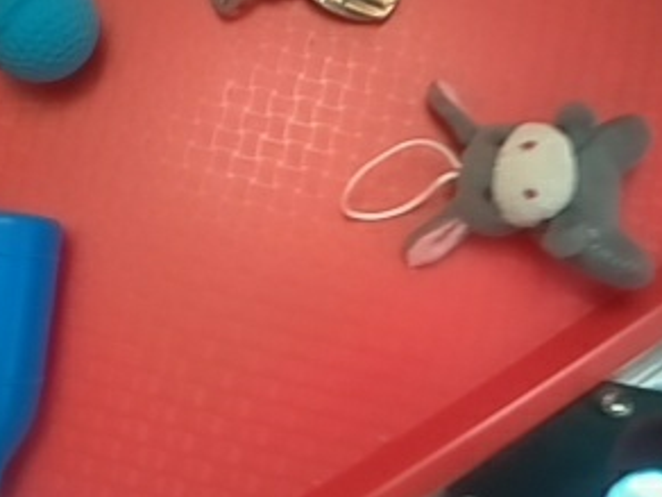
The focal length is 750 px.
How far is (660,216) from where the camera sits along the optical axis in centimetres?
26.6

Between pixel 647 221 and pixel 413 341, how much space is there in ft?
0.31

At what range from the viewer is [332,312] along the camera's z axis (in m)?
0.26

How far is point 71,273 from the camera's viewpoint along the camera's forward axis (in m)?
0.26

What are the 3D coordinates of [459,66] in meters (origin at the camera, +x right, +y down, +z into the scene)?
(0.046, -0.065, 0.268)

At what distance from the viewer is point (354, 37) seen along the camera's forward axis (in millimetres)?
268

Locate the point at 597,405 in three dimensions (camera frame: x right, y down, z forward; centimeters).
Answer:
(8.7, 5.1, 24.5)

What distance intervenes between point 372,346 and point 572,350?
0.222 ft

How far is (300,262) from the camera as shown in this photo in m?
0.26

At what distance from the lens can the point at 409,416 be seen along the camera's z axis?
0.26m

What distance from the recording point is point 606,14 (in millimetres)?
269

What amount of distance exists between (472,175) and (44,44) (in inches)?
5.74

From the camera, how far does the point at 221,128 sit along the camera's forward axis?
26.6 centimetres

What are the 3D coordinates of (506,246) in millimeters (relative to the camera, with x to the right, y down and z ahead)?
(62, -1, 263)

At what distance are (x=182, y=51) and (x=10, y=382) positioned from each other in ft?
0.42

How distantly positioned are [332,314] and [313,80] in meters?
0.08

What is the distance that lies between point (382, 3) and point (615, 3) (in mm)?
87

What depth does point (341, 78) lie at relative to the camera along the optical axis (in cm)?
26.7
